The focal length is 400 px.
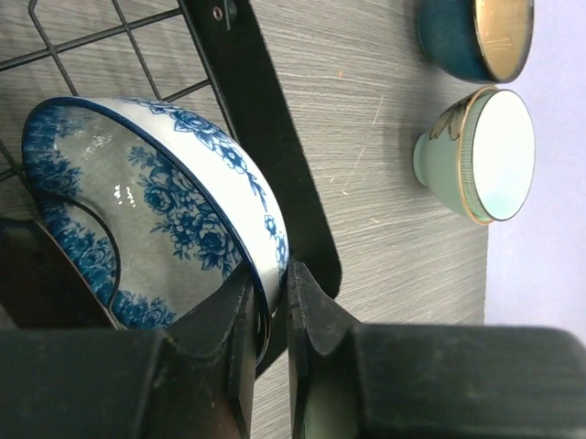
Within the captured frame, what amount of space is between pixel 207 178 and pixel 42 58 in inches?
5.02

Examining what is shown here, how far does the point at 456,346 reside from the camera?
0.111 ft

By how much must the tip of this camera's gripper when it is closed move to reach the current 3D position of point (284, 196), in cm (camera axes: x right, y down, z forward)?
(0.4, -3.2, 7.0)

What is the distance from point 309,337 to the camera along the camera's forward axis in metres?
0.075

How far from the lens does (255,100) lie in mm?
198

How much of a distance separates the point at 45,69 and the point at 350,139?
21.7 centimetres

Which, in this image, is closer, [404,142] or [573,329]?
[404,142]

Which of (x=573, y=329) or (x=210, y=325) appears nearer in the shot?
(x=210, y=325)

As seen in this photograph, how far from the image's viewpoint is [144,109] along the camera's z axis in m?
0.118

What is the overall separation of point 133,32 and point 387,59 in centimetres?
22.4

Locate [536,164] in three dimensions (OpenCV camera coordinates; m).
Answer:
(0.295, -0.067, 0.491)

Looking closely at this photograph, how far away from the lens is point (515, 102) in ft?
1.150

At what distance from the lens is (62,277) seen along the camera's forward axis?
11.7 centimetres

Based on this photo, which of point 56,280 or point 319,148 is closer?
point 56,280

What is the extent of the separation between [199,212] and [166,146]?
0.180 ft

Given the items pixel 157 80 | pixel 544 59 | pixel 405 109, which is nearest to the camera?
pixel 157 80

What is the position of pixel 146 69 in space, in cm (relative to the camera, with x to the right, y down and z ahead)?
(-7.3, -7.6, 19.5)

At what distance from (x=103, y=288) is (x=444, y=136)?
28.3 cm

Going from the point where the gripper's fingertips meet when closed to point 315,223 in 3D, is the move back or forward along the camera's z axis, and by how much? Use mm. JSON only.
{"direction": "forward", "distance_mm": 67}

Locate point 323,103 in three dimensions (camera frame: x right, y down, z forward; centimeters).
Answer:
(2.3, -8.7, 29.9)

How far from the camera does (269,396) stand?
0.942 ft

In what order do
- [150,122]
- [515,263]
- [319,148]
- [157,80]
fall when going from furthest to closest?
[515,263], [319,148], [157,80], [150,122]

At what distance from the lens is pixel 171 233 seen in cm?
16.9

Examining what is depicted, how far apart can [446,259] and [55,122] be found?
1.349 feet

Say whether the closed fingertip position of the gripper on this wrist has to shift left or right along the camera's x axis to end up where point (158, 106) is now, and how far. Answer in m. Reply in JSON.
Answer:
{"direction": "left", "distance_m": 0.033}

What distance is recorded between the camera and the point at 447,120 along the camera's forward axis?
0.338 meters

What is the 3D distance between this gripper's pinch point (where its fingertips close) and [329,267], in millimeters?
81
